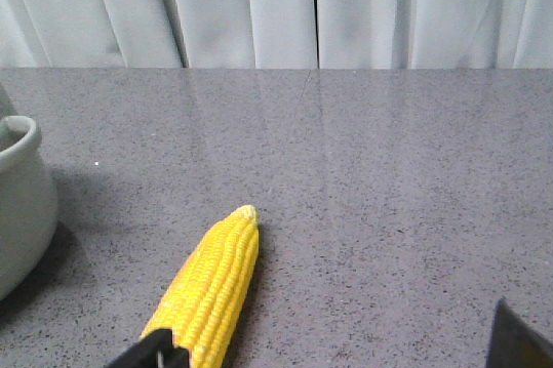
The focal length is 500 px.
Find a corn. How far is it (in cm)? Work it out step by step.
Pixel: (201, 304)
Edges: (169, 288), (238, 313)
Apparent span = √((238 − 169)² + (313 − 288)²) = 73 px
True span ≈ 4.7 cm
Depth = focal length × true span ÷ apparent span = 500 × 4.7 ÷ 73 = 32.2 cm
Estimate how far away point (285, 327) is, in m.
0.350
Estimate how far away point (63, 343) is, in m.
0.346
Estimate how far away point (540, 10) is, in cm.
64.8
